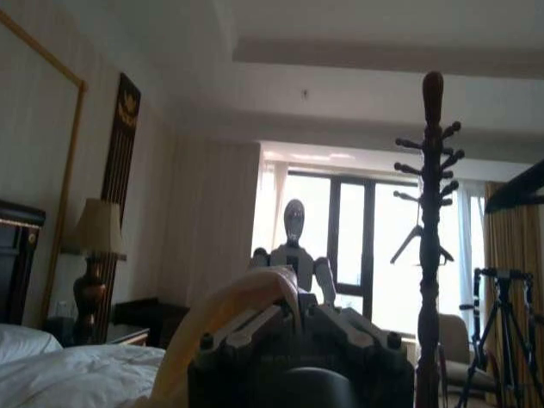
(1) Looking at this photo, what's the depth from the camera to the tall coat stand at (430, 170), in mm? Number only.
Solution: 1208
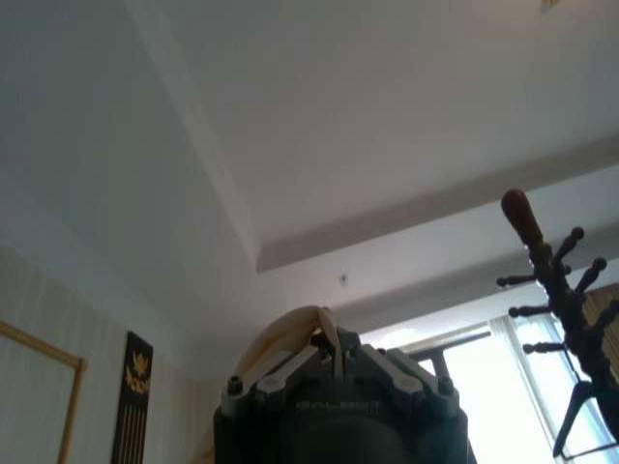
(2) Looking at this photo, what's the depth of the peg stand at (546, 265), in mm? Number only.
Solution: 1057
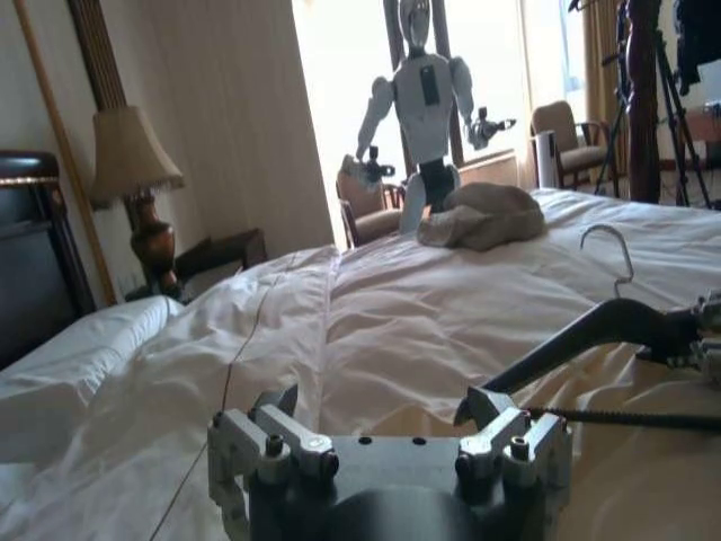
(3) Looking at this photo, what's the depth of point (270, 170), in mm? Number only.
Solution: 3330
